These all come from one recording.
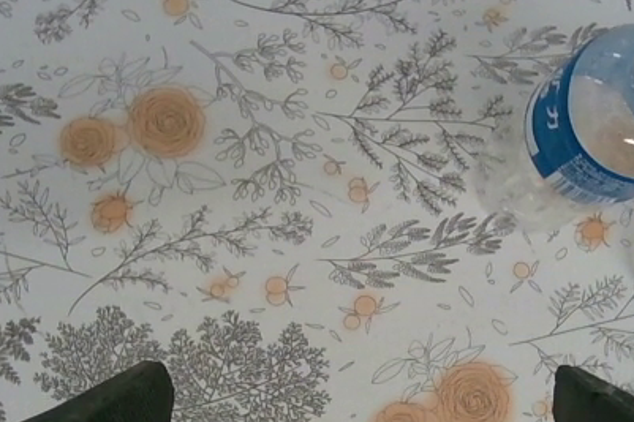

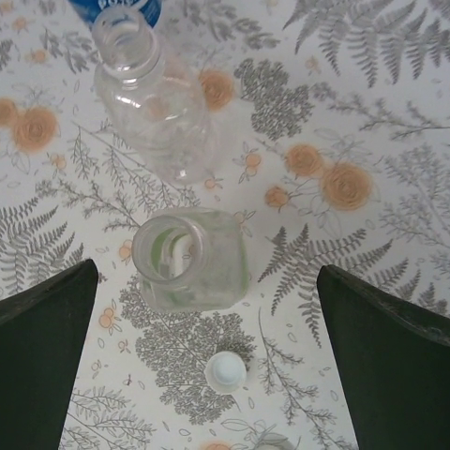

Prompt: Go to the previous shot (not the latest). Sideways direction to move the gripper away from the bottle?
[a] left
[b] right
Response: a

